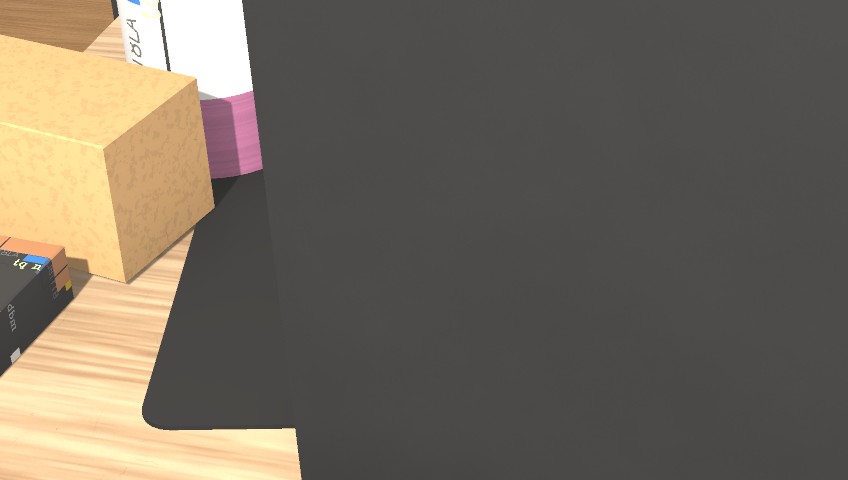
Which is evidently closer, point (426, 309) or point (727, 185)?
point (727, 185)

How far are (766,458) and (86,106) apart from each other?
347 mm

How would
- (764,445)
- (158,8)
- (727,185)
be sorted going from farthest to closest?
(158,8), (764,445), (727,185)

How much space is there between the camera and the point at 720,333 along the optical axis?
25.42 inches

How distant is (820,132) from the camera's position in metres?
0.60

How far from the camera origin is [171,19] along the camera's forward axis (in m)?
0.91

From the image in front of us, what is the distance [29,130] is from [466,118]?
0.28m

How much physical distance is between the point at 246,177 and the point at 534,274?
12.20 inches

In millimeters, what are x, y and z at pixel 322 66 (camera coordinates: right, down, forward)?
(-31, -53, 650)

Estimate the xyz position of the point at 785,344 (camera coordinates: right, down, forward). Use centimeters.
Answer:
(10.9, 3.2, 63.9)

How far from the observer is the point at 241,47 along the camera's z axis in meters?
0.92

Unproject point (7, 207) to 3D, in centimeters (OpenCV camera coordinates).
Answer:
(-17.6, -1.4, 89.2)

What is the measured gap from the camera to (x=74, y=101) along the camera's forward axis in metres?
0.88

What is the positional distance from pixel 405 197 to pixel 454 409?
3.20 inches

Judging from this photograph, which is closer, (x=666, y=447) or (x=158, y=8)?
(x=666, y=447)

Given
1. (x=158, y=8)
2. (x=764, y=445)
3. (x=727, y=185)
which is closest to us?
(x=727, y=185)

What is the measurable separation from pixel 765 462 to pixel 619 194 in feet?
0.33

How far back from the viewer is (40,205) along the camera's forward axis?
0.88 meters

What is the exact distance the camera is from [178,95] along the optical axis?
88.2cm

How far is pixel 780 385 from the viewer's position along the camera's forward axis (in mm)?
647

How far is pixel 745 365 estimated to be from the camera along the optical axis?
2.127 ft

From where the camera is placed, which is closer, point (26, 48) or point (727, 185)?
point (727, 185)

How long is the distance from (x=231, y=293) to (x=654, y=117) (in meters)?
0.30
